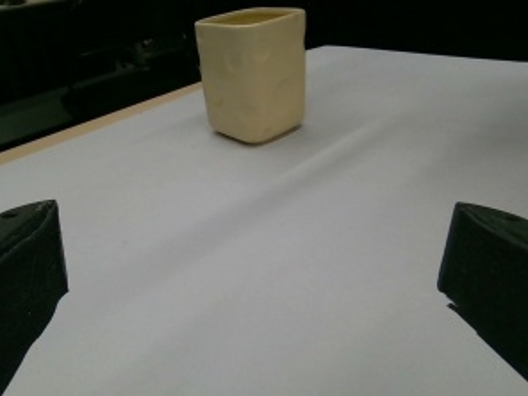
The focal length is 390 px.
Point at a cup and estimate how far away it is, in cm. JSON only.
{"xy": [248, 40], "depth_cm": 32.5}
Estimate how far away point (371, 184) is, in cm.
30.7
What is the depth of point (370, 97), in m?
0.466
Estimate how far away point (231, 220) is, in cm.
28.5
